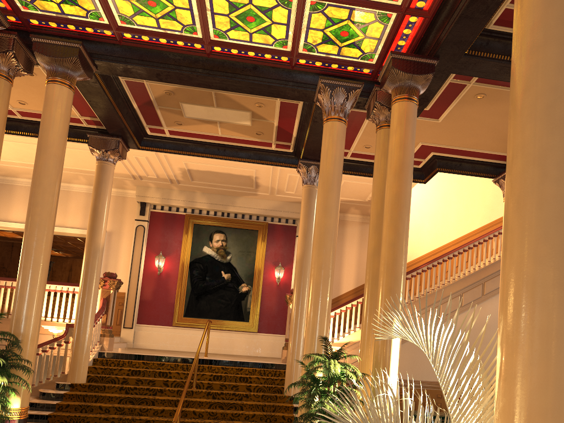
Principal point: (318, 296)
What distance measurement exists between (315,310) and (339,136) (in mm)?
2614

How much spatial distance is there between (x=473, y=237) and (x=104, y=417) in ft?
41.1

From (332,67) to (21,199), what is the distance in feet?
38.0

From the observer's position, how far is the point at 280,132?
380 inches

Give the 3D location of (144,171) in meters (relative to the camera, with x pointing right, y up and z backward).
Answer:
(-4.75, 3.38, -12.86)

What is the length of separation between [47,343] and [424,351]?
9506 millimetres

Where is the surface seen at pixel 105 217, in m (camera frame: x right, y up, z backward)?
(-4.37, 1.60, -9.72)

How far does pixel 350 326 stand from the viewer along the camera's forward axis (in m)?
15.3

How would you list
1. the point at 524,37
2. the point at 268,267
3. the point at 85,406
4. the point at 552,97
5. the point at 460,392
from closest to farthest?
1. the point at 552,97
2. the point at 524,37
3. the point at 460,392
4. the point at 85,406
5. the point at 268,267

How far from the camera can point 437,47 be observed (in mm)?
6160

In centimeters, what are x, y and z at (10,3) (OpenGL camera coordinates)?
(-408, 382, -623)

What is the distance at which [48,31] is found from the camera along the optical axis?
22.3ft

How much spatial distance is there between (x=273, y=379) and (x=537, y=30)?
9.40 m

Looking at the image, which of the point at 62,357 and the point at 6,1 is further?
the point at 62,357

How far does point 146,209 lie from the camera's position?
47.5 ft

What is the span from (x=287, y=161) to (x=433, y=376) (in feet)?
20.3

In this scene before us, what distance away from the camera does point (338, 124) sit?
7.11 metres

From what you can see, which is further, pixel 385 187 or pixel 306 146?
pixel 306 146

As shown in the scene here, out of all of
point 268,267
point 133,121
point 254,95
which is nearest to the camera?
point 254,95

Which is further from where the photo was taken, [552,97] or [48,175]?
[48,175]

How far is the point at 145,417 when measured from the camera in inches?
342

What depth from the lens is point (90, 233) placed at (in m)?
9.57

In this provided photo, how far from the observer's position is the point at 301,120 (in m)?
8.97
